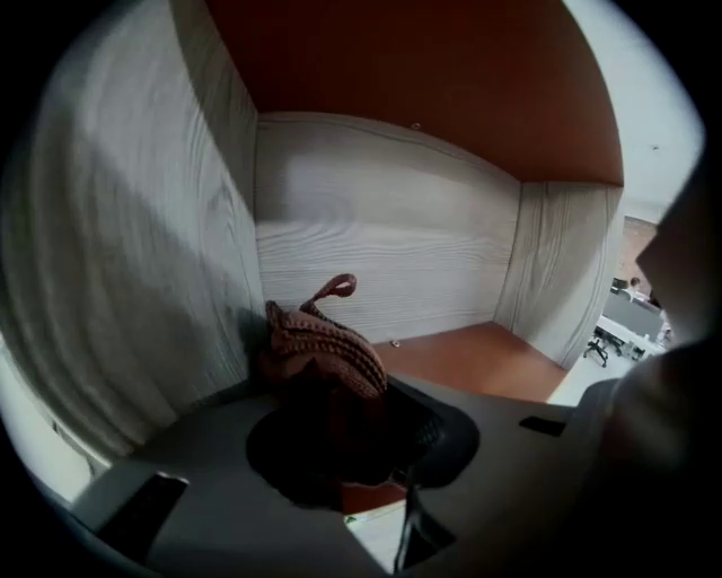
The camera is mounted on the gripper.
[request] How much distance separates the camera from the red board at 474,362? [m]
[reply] 0.150 m
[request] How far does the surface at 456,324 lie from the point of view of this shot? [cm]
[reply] 20.9 cm
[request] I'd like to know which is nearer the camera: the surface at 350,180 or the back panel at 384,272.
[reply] The surface at 350,180
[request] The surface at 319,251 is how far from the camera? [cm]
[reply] 13.4 cm
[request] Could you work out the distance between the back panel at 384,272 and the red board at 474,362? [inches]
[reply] 5.3 in
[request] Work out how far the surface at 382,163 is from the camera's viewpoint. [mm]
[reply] 120 mm
